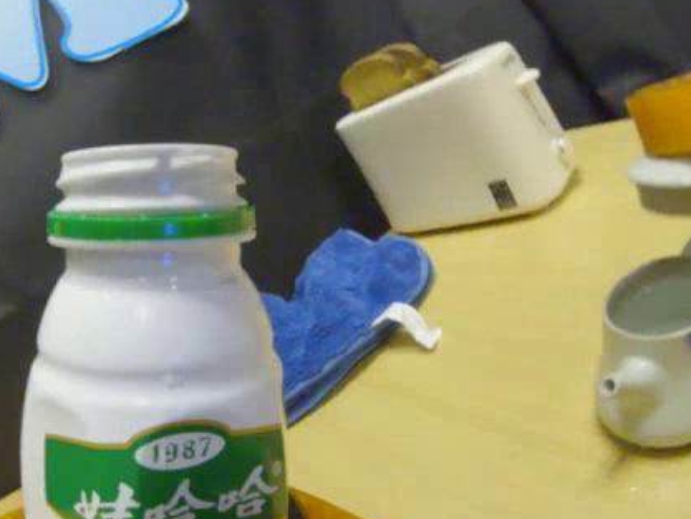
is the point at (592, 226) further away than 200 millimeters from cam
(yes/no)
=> yes
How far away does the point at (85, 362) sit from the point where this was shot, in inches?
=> roughly 3.1 inches
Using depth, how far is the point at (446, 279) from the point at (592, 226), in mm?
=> roughly 151 millimeters
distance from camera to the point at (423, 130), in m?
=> roughly 0.520 meters
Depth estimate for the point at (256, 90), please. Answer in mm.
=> roughly 587 millimeters
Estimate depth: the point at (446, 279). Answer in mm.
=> roughly 493 millimeters
